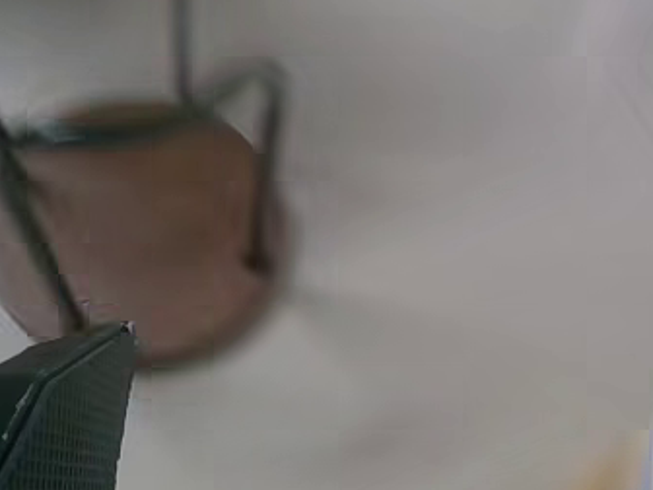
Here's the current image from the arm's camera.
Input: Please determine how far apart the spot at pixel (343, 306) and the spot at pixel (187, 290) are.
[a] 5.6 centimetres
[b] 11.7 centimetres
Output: a
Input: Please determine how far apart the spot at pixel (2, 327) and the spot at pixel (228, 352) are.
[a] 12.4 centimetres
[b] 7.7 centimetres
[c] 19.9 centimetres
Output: b
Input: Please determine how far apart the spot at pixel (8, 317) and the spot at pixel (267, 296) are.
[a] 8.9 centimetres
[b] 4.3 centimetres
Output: a
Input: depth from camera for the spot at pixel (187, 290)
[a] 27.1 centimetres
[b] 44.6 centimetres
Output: a
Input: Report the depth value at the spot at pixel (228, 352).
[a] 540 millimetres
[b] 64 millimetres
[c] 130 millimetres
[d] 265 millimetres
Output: d
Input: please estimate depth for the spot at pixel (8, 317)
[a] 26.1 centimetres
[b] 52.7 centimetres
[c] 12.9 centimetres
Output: a
